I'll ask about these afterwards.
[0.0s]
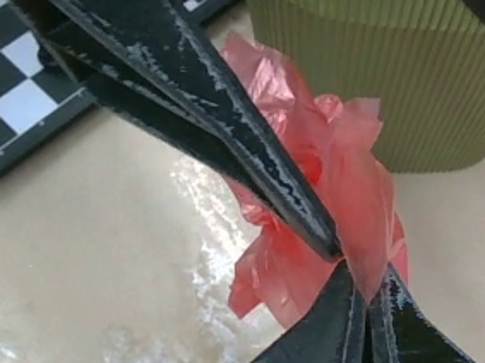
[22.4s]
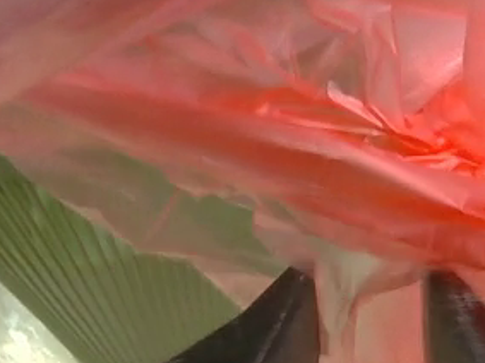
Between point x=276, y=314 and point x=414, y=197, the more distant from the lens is point x=414, y=197.
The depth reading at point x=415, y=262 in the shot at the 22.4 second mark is 5.3in.
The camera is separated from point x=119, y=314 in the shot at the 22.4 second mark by 13.8in.
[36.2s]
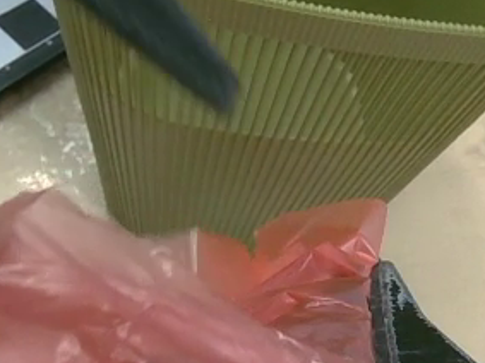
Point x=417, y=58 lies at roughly 9.5in from the camera.
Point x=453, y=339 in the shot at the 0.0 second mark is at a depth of 18.6in.
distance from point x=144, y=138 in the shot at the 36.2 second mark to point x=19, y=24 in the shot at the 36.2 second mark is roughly 9.8in
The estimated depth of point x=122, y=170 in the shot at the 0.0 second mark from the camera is 21.5in.
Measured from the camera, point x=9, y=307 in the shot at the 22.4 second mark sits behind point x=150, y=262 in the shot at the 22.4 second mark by 7.5in.
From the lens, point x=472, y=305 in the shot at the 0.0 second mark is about 18.9in away.
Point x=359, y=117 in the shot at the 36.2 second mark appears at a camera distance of 11.6in.
